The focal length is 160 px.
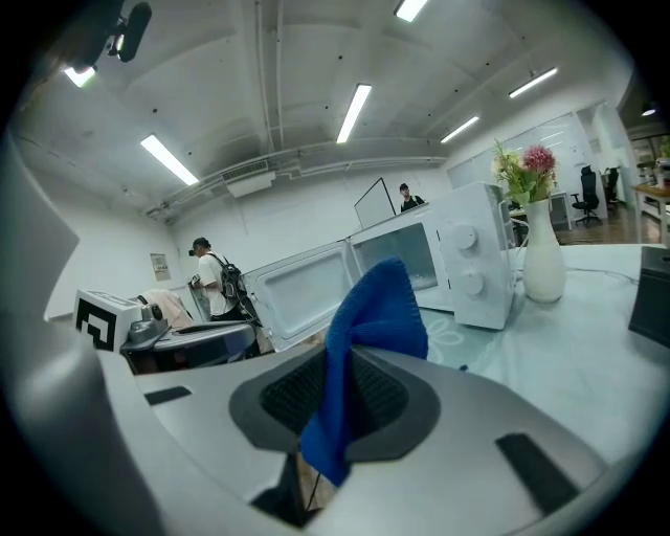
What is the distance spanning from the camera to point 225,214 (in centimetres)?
317.3

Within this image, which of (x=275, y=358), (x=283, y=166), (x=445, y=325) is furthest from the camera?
(x=283, y=166)

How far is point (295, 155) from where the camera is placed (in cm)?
288.3

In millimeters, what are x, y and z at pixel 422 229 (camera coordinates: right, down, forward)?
(205, -93, 349)

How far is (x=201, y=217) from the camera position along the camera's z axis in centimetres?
302.2

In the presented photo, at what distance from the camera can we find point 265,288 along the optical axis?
413mm

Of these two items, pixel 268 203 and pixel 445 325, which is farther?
pixel 268 203

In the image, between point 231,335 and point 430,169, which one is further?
point 430,169

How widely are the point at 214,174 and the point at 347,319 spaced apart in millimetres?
3610

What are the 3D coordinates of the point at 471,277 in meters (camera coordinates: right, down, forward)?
(0.228, 0.016, 0.222)

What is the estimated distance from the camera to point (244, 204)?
326.5 centimetres

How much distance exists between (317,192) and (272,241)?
161.5 centimetres

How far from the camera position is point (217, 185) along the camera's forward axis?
2666 millimetres

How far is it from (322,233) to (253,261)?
173.3 cm

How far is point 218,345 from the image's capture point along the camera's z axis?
121mm

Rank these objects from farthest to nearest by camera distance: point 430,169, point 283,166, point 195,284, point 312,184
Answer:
point 430,169
point 312,184
point 283,166
point 195,284

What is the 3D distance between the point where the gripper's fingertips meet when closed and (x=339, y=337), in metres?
0.01

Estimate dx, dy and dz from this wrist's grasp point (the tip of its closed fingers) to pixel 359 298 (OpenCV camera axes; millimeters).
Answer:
(23, -30, 8)

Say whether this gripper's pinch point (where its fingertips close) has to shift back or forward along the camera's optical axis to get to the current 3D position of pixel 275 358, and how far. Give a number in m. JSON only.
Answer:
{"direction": "back", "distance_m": 0.027}

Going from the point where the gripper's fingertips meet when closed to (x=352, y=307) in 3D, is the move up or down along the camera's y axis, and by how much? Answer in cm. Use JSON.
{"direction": "up", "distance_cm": 2.5}

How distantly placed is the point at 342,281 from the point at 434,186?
5811 millimetres

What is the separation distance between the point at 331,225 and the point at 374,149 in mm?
2433

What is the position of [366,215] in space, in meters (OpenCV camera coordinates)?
(0.553, -0.999, 2.853)

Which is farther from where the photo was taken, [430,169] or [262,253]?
[430,169]

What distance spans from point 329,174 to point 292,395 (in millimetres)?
4386

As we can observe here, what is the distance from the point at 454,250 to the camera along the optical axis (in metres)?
0.23

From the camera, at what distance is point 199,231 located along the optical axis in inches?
119.52
